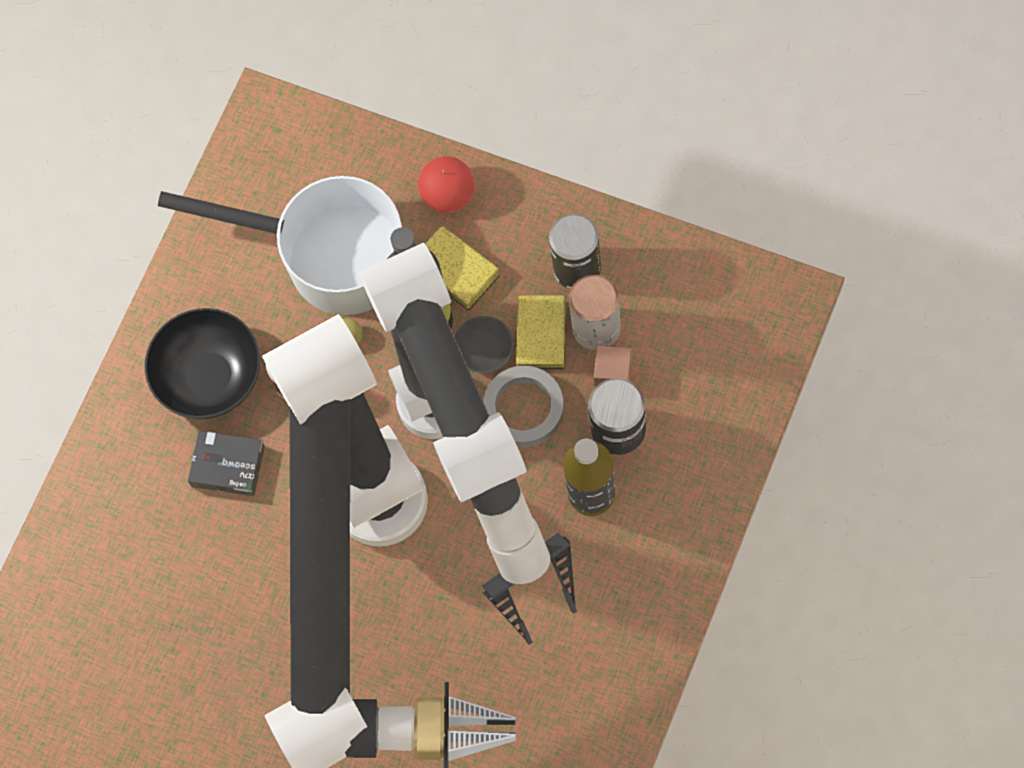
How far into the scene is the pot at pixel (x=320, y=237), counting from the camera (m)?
3.41 metres
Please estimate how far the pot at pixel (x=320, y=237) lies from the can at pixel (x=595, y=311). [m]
0.44 metres
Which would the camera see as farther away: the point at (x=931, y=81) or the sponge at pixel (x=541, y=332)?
the point at (x=931, y=81)
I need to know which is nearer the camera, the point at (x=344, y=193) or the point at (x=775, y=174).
the point at (x=344, y=193)
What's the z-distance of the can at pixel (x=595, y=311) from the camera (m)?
3.23 metres
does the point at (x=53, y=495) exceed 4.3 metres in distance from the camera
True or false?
false
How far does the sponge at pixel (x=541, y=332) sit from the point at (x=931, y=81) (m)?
1.33 metres
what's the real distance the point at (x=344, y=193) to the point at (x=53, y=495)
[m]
0.57 metres
